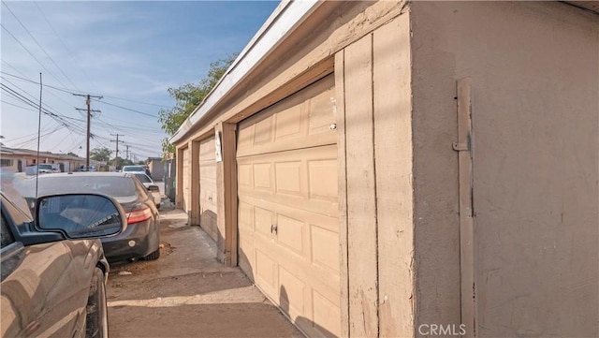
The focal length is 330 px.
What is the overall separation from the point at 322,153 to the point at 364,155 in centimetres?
90

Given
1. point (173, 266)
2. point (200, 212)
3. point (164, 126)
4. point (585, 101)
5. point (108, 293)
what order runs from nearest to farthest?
1. point (585, 101)
2. point (108, 293)
3. point (173, 266)
4. point (200, 212)
5. point (164, 126)

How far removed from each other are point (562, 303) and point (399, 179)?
1441 millimetres

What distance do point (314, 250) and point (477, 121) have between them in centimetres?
180

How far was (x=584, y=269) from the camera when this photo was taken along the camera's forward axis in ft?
7.11

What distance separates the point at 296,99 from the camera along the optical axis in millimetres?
3338

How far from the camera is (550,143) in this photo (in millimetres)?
2059

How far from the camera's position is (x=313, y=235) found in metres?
3.05

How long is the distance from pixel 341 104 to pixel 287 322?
8.08 feet

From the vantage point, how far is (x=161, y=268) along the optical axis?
17.8 ft

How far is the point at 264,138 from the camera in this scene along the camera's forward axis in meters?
4.12

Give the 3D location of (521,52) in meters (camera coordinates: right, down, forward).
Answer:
(1.35, -0.70, 1.98)

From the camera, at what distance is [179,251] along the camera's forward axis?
21.7ft

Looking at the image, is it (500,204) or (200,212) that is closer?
(500,204)

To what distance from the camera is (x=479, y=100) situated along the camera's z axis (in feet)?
5.89

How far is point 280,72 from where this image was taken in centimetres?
316

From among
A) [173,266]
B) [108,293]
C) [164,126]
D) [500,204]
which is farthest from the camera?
[164,126]

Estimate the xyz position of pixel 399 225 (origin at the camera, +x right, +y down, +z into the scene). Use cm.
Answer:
(52, 29, 170)

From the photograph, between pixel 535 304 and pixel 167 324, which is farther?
pixel 167 324

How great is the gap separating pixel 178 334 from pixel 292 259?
134 cm

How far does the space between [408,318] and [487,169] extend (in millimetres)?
913

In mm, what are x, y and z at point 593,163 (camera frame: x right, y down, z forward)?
(2042, -39, 2268)

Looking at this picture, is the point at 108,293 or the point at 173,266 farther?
the point at 173,266
